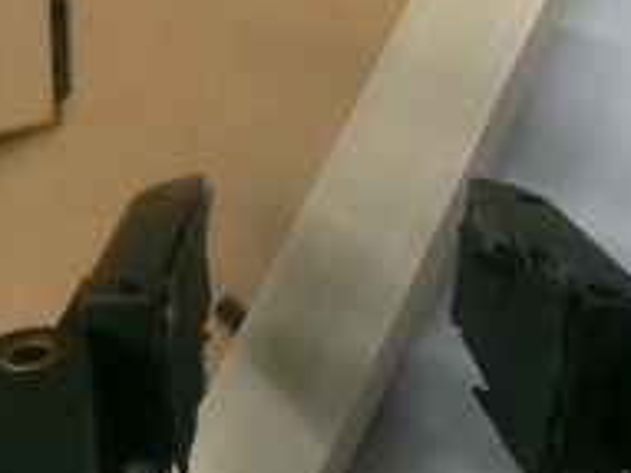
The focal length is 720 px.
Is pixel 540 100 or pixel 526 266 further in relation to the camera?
pixel 540 100

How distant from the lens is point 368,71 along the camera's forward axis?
0.443 ft

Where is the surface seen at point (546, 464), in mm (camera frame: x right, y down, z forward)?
(24, 24, 77)

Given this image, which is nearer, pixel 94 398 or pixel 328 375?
pixel 94 398

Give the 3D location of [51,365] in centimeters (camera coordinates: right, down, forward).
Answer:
(-2.5, 1.2, 6.6)

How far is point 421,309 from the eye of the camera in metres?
0.118

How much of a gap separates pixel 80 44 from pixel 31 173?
0.035 m

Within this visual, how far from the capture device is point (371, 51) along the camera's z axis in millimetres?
137

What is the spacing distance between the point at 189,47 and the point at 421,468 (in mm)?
96

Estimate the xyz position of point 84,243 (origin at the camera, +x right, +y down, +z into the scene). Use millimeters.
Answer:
(-44, 1, 133)

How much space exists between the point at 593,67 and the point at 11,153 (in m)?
0.129

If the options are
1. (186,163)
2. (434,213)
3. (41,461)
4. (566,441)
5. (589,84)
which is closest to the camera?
(41,461)

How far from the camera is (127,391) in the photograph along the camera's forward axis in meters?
0.073

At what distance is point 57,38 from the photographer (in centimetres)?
16.6

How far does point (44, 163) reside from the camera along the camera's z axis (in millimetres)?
148

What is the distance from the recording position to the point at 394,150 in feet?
0.392

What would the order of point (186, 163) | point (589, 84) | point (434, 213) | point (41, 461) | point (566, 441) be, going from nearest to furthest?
1. point (41, 461)
2. point (566, 441)
3. point (434, 213)
4. point (186, 163)
5. point (589, 84)

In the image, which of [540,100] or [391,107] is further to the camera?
[540,100]

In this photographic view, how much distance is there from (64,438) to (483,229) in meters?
0.056

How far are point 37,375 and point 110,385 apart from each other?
0.010 m

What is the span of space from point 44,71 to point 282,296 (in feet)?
0.276

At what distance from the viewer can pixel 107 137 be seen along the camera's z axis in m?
0.146

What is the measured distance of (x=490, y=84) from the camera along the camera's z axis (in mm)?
117
